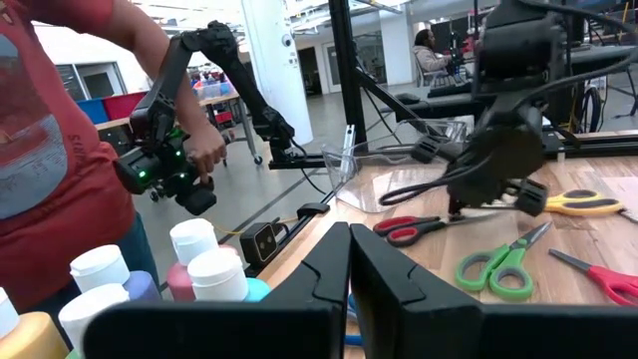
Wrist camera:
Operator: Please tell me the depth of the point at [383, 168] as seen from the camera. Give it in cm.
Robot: Somewhere near 56.0 centimetres.
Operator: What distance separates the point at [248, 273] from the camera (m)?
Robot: Roughly 0.455 metres.
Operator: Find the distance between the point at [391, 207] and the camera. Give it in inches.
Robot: About 22.7 inches from the camera.
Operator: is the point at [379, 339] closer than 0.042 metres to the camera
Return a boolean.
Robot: false
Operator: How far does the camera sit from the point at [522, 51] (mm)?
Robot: Around 337 millimetres.
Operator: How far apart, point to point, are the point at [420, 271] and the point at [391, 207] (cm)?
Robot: Looks like 51.8 centimetres.
